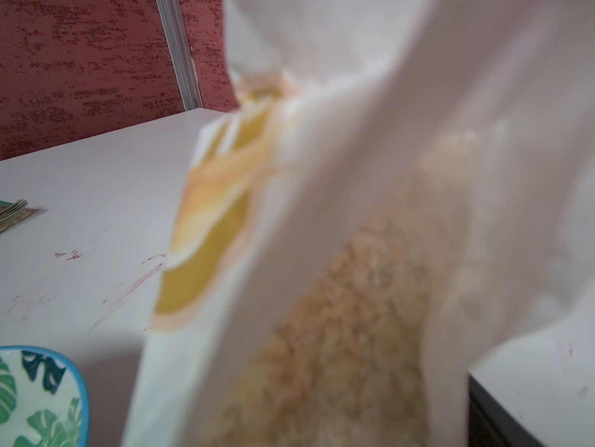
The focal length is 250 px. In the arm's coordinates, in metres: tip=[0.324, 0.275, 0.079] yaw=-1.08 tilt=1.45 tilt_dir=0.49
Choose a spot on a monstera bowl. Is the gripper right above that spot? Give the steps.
Monstera bowl: pixel (45, 398)
Spot straight below the gripper: (332, 437)
Error right in the picture: about -0.124 m
Error up in the picture: about -0.003 m
Picture right, in the arm's axes = (cos(yaw), sin(yaw)) = (cos(-1.08), sin(-1.08)) = (0.471, -0.882)
Picture up, in the arm's axes = (-sin(yaw), cos(yaw)) = (0.882, 0.471)
Move = error right * picture right + error up * picture up = -0.124 * (0.471, -0.882) + (-0.003) * (0.882, 0.471) = (-0.061, 0.108) m
New position = tip + move = (0.324, 0.275) + (-0.061, 0.108) = (0.263, 0.383) m
Length of the move = sqrt((-0.061)^2 + 0.108^2) = 0.124 m
Lined up (within 0.02 m)? 0.124 >= 0.02, so no
